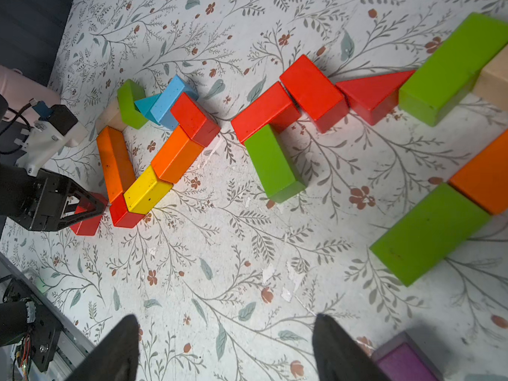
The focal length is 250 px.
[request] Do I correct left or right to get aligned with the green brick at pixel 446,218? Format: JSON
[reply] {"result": "right"}
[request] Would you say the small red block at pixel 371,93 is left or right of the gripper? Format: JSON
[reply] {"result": "right"}
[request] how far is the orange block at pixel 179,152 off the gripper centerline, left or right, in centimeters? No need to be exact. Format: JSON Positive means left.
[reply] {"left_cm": 6}
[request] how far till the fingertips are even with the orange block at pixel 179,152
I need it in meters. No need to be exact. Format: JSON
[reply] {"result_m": 0.21}
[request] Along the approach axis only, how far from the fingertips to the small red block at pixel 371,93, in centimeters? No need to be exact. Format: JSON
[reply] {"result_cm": 14}
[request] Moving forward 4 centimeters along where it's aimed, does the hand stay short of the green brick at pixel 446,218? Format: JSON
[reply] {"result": true}
